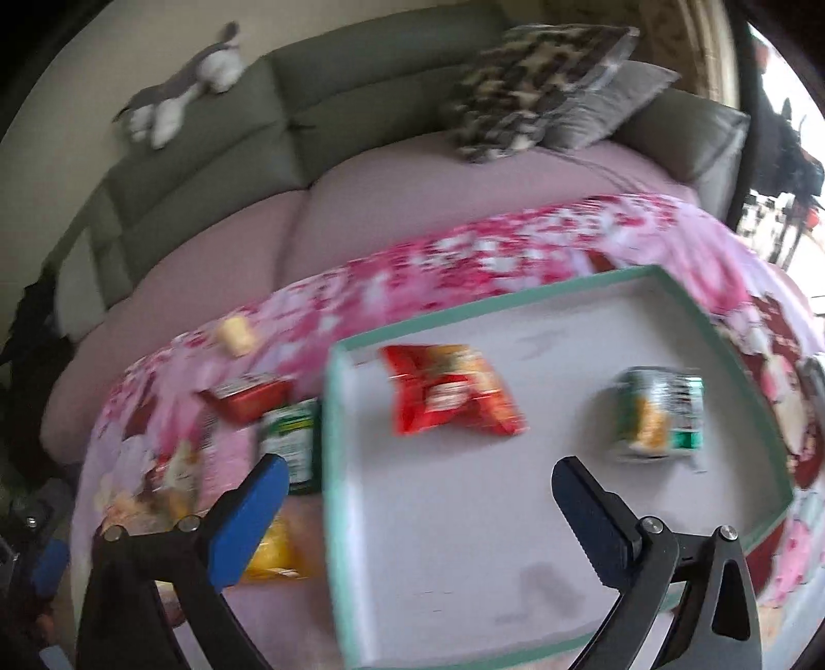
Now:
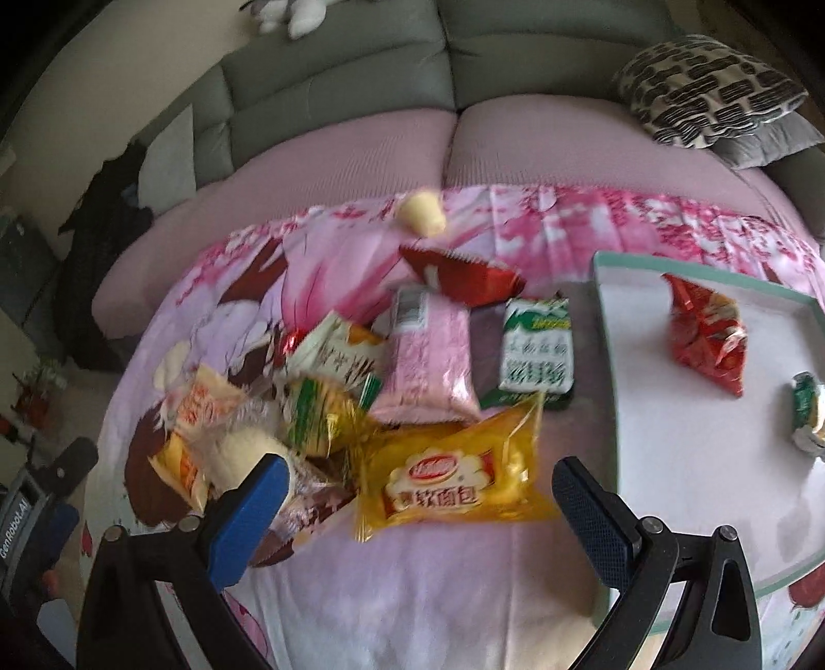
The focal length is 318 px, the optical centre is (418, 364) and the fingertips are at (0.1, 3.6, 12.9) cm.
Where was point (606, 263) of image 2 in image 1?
[351, 347]
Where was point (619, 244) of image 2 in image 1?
[386, 312]
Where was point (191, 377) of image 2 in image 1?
[115, 499]
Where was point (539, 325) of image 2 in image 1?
[283, 431]
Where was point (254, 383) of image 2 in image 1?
[151, 499]
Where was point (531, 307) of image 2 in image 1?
[285, 413]
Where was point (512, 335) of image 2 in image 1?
[265, 443]
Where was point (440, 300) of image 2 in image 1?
[226, 424]
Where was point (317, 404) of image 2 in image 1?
[169, 513]
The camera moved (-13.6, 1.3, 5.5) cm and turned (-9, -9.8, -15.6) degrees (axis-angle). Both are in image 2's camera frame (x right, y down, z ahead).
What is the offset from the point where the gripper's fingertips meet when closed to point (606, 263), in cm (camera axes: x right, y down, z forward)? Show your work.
Same point in image 1: (351, 347)
Lens distortion: too large to triangulate
Depth by eye ≈ 19.2 cm
Right of the camera ≈ 13.6 cm
Down from the camera ≈ -7.3 cm
Offset = (right, down, depth) − fingertips = (13.6, -7.3, 19.2) − (0.1, 3.6, 12.9) = (13.5, -10.9, 6.3) cm
Between the fingers? no
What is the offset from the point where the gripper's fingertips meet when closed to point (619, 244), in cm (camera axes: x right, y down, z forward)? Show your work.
Same point in image 1: (386, 312)
Lens distortion: too large to triangulate
Depth by eye ≈ 22.3 cm
Right of the camera ≈ 17.6 cm
Down from the camera ≈ -10.5 cm
Offset = (right, down, depth) − fingertips = (17.6, -10.5, 22.3) − (0.1, 3.6, 12.9) = (17.5, -14.1, 9.4) cm
Between the fingers? no
